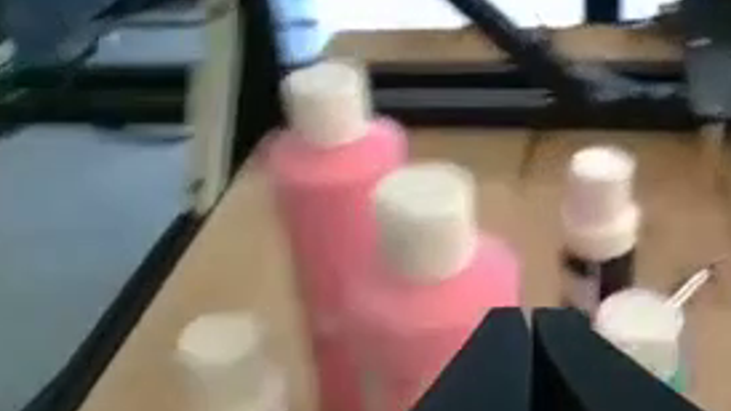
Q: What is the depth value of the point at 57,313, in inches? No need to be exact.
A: 74 in
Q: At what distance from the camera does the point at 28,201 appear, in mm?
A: 2320 mm
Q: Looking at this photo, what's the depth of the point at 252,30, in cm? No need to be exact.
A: 60 cm
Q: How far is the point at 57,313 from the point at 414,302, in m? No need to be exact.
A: 1.78 m
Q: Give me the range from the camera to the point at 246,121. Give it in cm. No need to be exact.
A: 62 cm
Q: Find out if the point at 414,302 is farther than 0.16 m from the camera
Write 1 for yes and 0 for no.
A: 1
